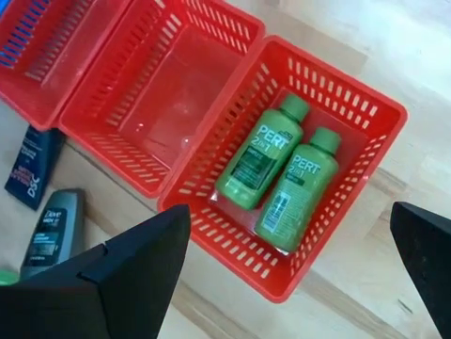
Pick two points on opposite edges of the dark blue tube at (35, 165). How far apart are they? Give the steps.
Real size ~ 3.6 cm
Edges: (16, 158), (52, 172)
Apparent size = sqrt((52 - 16)**2 + (172 - 158)**2) = 39 px
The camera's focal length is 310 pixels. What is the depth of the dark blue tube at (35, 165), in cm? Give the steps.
Distance = focal length * real size / apparent size = 310 * 3.6 / 39 = 28.6 cm
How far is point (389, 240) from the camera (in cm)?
24.5
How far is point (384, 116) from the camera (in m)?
0.212
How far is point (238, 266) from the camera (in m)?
0.207
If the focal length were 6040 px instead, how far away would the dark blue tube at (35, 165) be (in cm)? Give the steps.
Distance = focal length * real size / apparent size = 6040 * 3.6 / 39 = 557.5 cm
